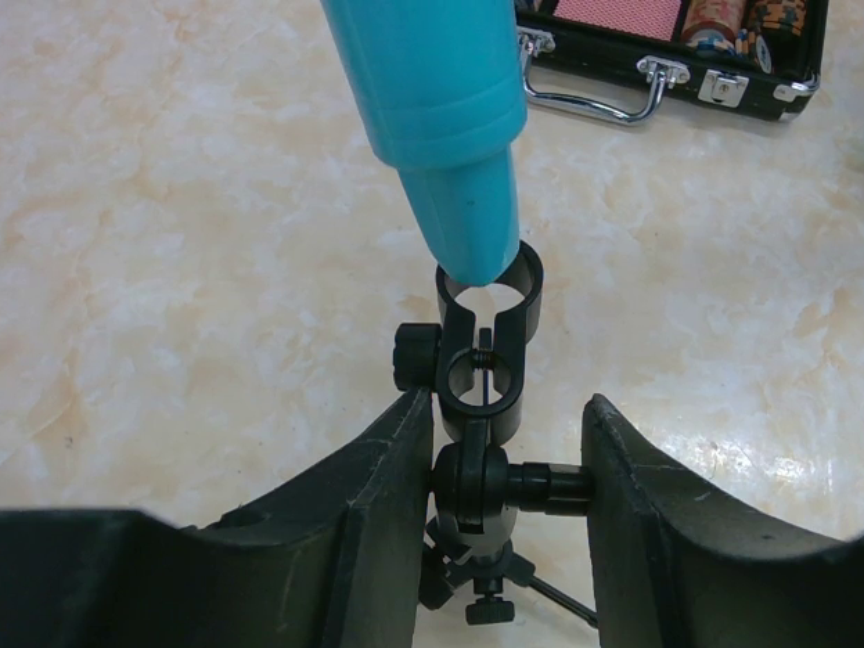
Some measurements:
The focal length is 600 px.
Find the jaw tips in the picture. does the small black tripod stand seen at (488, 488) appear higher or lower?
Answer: In the picture, the small black tripod stand seen at (488, 488) appears lower than the jaw tips.
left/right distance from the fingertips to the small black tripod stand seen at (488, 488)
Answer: Should be 0.003m left.
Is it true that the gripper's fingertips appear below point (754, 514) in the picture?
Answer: No.
